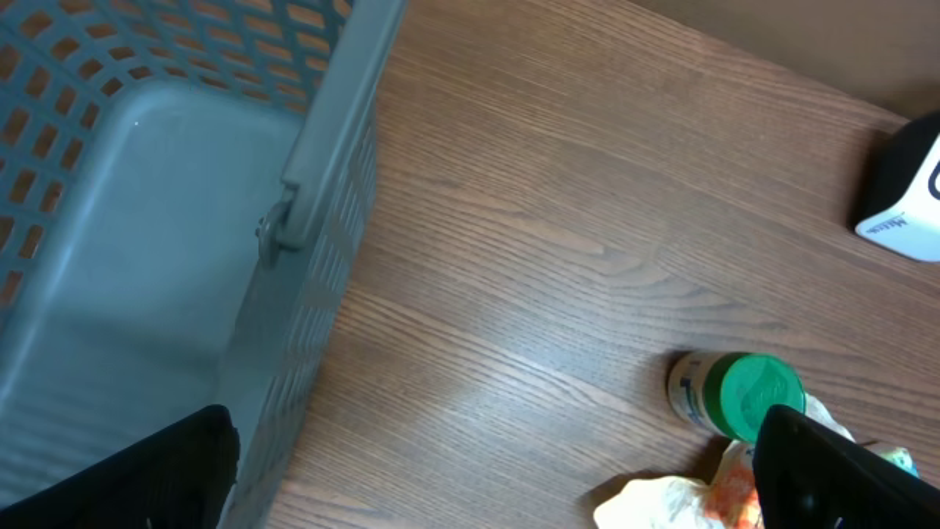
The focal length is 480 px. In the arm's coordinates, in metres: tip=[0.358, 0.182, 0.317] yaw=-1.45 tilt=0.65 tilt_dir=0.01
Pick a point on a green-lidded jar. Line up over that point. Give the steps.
Green-lidded jar: pixel (726, 387)
Going straight down, the gripper lands at: (438, 374)
Offset right in the picture: about 0.206 m
Offset up in the picture: about -0.005 m
Picture right, in the arm's axes = (cos(yaw), sin(yaw)) = (cos(-1.45), sin(-1.45)) = (0.121, -0.993)
Picture up, in the arm's axes = (-sin(yaw), cos(yaw)) = (0.993, 0.121)
Move = offset right * picture right + offset up * picture up = 0.206 * (0.121, -0.993) + (-0.005) * (0.993, 0.121) = (0.020, -0.205) m
Goal = tip + move = (0.358, 0.182) + (0.020, -0.205) = (0.378, -0.023) m
Distance to move = sqrt(0.020^2 + (-0.205)^2) = 0.206 m
Lined up before moving (within 0.02 m)? 0.206 >= 0.02, so no
